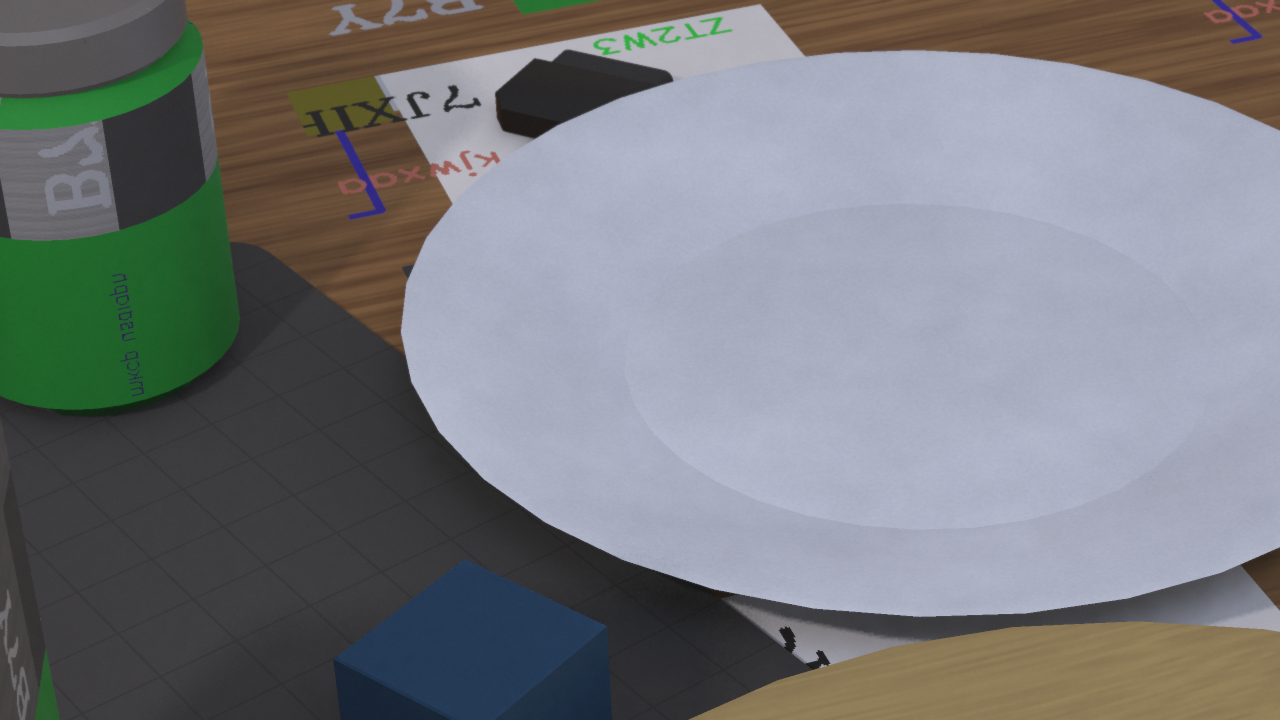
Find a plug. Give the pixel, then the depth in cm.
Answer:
(568,90), 72.9 cm

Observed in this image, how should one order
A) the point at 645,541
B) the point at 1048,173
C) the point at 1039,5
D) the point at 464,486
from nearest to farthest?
1. the point at 645,541
2. the point at 464,486
3. the point at 1048,173
4. the point at 1039,5

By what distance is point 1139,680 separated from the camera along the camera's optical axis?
20.20 inches

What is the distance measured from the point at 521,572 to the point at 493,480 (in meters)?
0.02

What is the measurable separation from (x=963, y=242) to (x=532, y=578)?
0.519 ft

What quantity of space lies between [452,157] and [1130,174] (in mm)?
172

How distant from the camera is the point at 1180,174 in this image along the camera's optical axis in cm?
67.5

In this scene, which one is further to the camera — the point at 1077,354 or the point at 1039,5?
the point at 1039,5

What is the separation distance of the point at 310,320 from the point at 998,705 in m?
0.21

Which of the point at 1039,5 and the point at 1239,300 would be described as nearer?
the point at 1239,300

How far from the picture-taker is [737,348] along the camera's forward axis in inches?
25.00

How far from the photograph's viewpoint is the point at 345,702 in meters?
0.51

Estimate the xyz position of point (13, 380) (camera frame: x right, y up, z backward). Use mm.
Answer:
(-138, -4, -616)

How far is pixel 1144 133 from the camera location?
0.69 meters

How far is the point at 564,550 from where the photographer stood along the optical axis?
57.8 cm

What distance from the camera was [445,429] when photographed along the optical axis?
0.58 m

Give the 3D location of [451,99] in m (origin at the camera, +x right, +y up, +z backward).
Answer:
(-0.050, 0.069, -0.747)

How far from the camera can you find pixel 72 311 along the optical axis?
60.2cm
